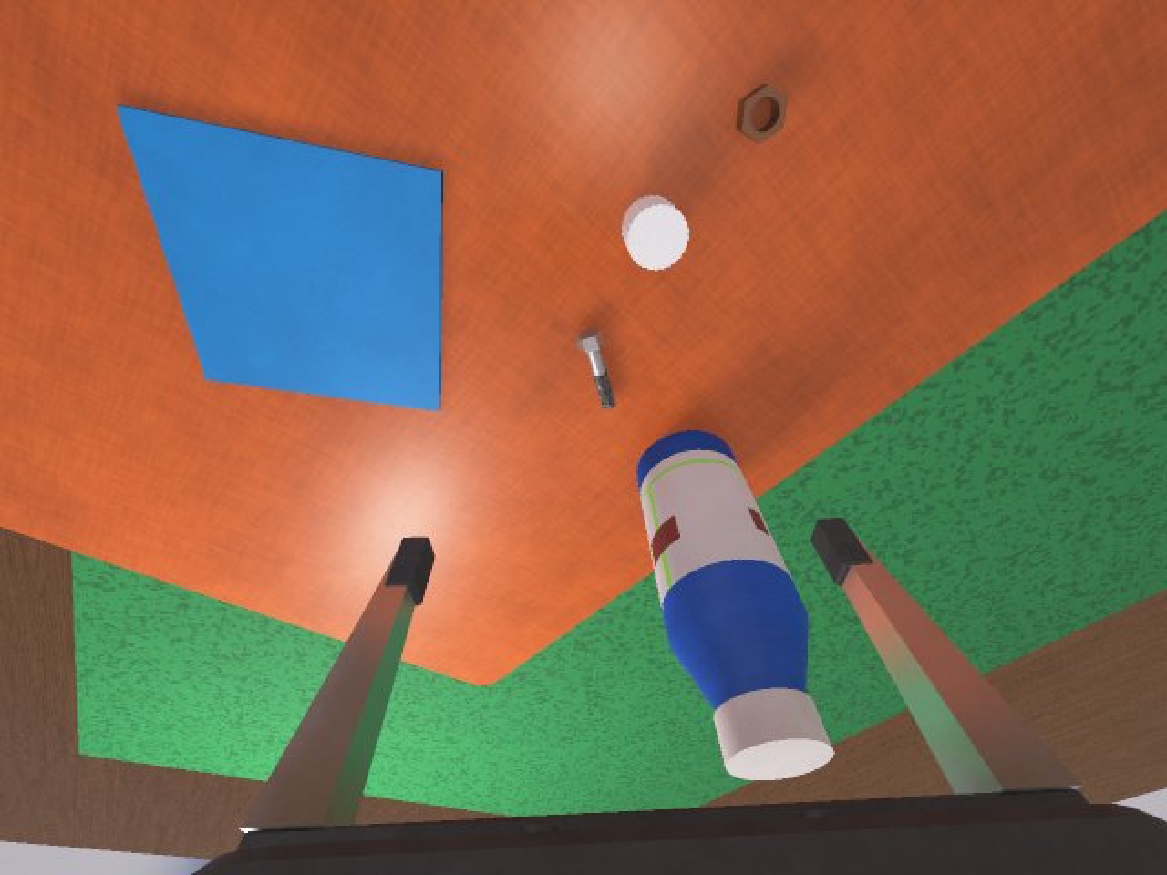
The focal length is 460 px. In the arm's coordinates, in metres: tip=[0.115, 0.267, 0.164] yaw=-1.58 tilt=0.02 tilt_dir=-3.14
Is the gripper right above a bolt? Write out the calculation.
Bolt: at (597, 363)
Spot straight below the gripper: (600, 367)
Error right in the image ≈ -0.001 m
Error up in the image ≈ 0.002 m
Image right, in the arm's axes = (cos(yaw), sin(yaw)) = (cos(-1.58), sin(-1.58)) = (-0.009, -1.000)
Image up, in the arm's axes = (-sin(yaw), cos(yaw)) = (1.000, -0.009)
Move = error right * image right + error up * image up = -0.001 * (-0.009, -1.000) + 0.002 * (1.000, -0.009) = (0.002, 0.001) m
Goal = tip + move = (0.115, 0.267) + (0.002, 0.001) = (0.117, 0.268) m
Length of the move = sqrt(0.002^2 + 0.001^2) = 0.002 m
Lined up (within 0.02 m)? 0.002 < 0.02, so yes
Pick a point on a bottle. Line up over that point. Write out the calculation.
Bottle: at (730, 607)
Spot straight below the gripper: (600, 367)
Error right in the image ≈ 0.035 m
Error up in the image ≈ -0.042 m
Image right, in the arm's axes = (cos(yaw), sin(yaw)) = (cos(-1.58), sin(-1.58)) = (-0.009, -1.000)
Image up, in the arm's axes = (-sin(yaw), cos(yaw)) = (1.000, -0.009)
Move = error right * image right + error up * image up = 0.035 * (-0.009, -1.000) + (-0.042) * (1.000, -0.009) = (-0.042, -0.035) m
Goal = tip + move = (0.115, 0.267) + (-0.042, -0.035) = (0.073, 0.232) m
Length of the move = sqrt((-0.042)^2 + (-0.035)^2) = 0.055 m
Already lined up (within 0.02 m)? 0.055 >= 0.02, so no
